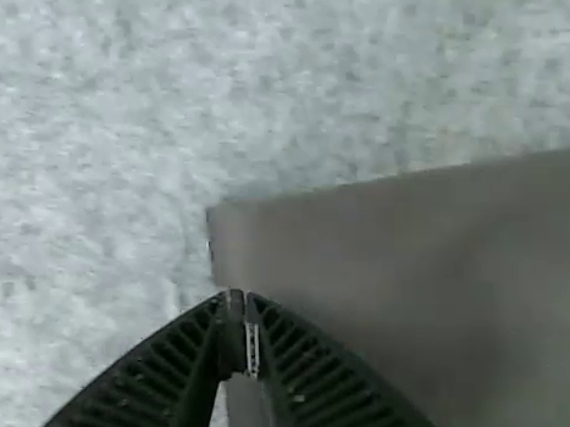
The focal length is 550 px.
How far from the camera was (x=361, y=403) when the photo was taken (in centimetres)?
9.2

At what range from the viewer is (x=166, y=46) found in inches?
6.20

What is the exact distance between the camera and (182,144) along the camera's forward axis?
16.3 centimetres

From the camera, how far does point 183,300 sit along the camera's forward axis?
0.170 metres

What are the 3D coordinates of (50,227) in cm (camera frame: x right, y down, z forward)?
(-6.8, 0.4, 15.9)

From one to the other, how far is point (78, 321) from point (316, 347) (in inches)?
3.53

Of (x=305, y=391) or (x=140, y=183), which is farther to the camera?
(x=140, y=183)

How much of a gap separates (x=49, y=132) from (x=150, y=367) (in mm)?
86

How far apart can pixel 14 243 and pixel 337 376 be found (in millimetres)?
108

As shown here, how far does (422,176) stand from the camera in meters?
0.175

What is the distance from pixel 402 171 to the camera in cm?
17.6

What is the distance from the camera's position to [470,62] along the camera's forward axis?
175mm

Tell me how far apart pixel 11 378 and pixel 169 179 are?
2.99 inches

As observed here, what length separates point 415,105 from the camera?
0.572 feet

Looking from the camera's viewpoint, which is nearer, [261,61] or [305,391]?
[305,391]

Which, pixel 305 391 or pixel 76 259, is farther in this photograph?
pixel 76 259

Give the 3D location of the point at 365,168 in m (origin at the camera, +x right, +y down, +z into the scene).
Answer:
(0.025, -0.014, 0.175)

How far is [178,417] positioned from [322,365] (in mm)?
27

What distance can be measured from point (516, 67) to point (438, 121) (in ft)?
0.097

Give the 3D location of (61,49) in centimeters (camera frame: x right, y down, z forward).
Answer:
(-6.2, -4.5, 15.2)

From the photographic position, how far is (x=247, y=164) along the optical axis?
0.168 m
